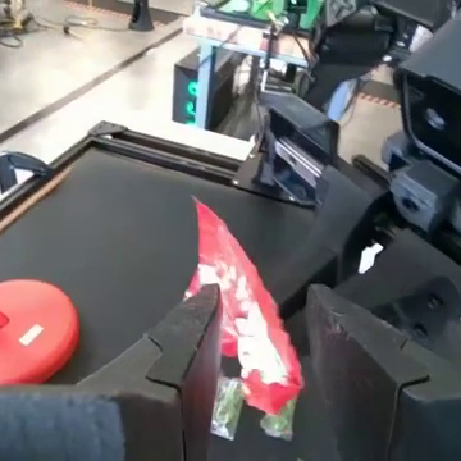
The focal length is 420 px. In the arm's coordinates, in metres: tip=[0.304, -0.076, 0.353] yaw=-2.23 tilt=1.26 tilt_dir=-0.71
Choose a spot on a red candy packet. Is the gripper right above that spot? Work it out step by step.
Red candy packet: at (241, 319)
Spot straight below the gripper: (253, 361)
Gap right in the picture ≈ -0.004 m
Gap up in the picture ≈ 0.013 m
Picture right, in the arm's axes = (cos(yaw), sin(yaw)) = (cos(-2.23), sin(-2.23)) = (-0.612, -0.790)
Picture up, in the arm's axes = (-sin(yaw), cos(yaw)) = (0.790, -0.612)
Move = gap right × picture right + gap up × picture up = -0.004 × (-0.612, -0.790) + 0.013 × (0.790, -0.612) = (0.013, -0.005) m
New position = tip + move = (0.304, -0.076) + (0.013, -0.005) = (0.317, -0.081) m
Length of the move = √(0.013² + (-0.005)²) = 0.014 m
Lined up (within 0.02 m)? 0.014 < 0.02, so yes
